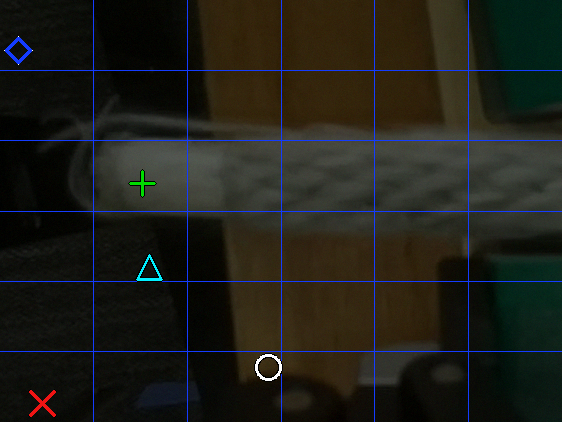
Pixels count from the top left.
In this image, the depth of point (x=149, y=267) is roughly 114.2 cm.
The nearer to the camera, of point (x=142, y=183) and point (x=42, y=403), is point (x=142, y=183).
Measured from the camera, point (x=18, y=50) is 113.5 cm away.
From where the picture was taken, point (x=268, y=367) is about 19.5 cm away.
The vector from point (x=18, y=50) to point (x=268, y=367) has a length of 100.0 cm.
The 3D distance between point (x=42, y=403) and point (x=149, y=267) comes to 19.8 cm.
